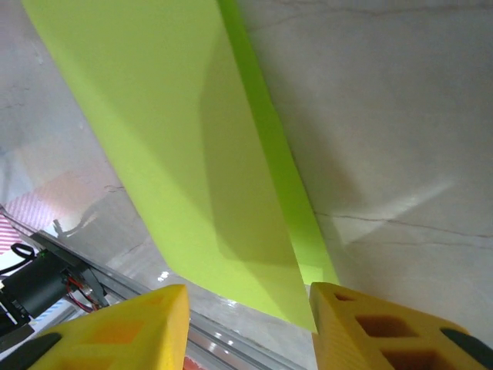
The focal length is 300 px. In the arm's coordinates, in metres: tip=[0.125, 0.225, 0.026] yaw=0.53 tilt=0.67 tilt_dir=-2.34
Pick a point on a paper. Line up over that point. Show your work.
Paper: pixel (149, 69)
Where the gripper would land: (273, 269)
Offset right in the image ~ -0.045 m
Offset up in the image ~ 0.059 m
Image right, in the arm's axes = (cos(yaw), sin(yaw)) = (cos(0.53), sin(0.53)) = (0.863, 0.506)
Image up, in the arm's axes = (-sin(yaw), cos(yaw)) = (-0.506, 0.863)
Move = offset right * image right + offset up * image up = -0.045 * (0.863, 0.506) + 0.059 * (-0.506, 0.863) = (-0.069, 0.028) m
New position = tip + move = (0.125, 0.225) + (-0.069, 0.028) = (0.056, 0.253) m
Length of the move = sqrt((-0.069)**2 + 0.028**2) = 0.074 m
Lined up before the move (within 0.02 m)? 0.074 >= 0.02, so no
